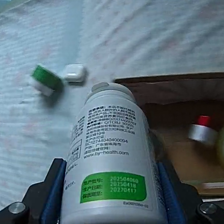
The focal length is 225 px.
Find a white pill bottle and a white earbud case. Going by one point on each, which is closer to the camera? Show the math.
White pill bottle: pixel (110, 169), depth ≈ 9.3 cm
White earbud case: pixel (74, 73), depth ≈ 47.6 cm
Comparison: 9.3 < 47.6
Closer to the camera: white pill bottle
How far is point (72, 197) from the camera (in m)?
0.089
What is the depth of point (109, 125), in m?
0.116
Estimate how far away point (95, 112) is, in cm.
12.7
